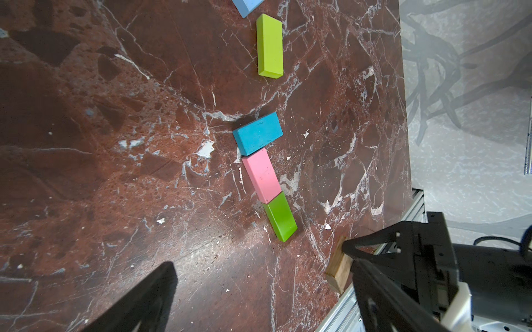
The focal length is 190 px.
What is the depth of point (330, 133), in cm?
32.4
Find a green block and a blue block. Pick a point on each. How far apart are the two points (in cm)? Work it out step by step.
Green block: at (268, 25), depth ≈ 22.2 cm
Blue block: at (259, 133), depth ≈ 22.2 cm
Difference in the image plane ≈ 12.1 cm
Depth difference = 22.2 - 22.2 = 0.0 cm
Distance = √(difference in the image plane² + depth difference²) = √(12.1² + 0.0²) = 12.1 cm
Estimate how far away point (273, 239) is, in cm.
26.0
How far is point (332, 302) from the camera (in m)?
0.349
